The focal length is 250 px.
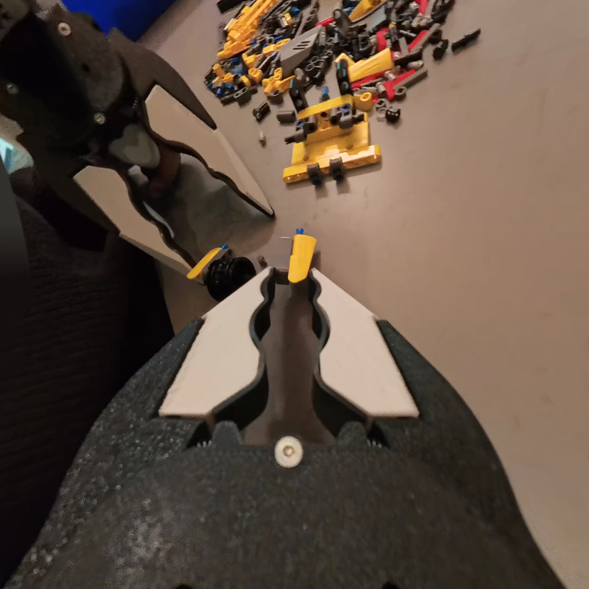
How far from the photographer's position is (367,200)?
0.164m

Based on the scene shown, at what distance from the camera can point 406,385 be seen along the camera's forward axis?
70 mm

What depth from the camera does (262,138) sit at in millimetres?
214

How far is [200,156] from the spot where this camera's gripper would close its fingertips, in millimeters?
101

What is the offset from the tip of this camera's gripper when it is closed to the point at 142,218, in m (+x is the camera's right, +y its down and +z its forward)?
(-0.103, -0.037, 0.014)

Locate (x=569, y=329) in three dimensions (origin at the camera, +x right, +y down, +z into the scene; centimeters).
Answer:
(11.9, 1.5, 10.7)

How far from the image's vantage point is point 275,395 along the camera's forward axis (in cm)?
15.1

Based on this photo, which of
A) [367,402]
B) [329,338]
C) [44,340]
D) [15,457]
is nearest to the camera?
[367,402]

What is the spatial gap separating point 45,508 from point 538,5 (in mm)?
388

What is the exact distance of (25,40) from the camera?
0.442 ft

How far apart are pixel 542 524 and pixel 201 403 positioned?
0.448 ft

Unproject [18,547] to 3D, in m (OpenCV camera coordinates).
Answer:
(-0.121, 0.110, 0.108)

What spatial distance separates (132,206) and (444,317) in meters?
0.202

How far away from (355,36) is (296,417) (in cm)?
28.9

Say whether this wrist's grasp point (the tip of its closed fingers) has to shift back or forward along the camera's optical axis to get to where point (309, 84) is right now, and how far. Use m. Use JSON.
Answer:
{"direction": "forward", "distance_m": 0.062}

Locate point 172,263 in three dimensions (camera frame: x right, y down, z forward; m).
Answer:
(-0.089, -0.023, 0.181)

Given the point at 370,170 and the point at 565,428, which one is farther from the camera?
the point at 370,170

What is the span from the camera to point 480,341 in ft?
0.388

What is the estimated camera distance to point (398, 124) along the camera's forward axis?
6.70 inches

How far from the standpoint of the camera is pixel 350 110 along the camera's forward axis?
16.0cm

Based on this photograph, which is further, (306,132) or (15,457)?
(306,132)

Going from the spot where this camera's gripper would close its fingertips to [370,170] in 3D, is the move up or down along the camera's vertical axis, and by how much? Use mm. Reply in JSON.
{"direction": "up", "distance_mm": 70}

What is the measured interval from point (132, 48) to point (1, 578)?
0.270 meters

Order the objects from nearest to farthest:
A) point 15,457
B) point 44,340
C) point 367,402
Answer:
point 367,402 < point 15,457 < point 44,340

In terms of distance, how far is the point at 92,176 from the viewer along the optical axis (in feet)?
0.516

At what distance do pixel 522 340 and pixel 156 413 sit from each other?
0.147 m

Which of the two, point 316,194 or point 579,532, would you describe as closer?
point 579,532
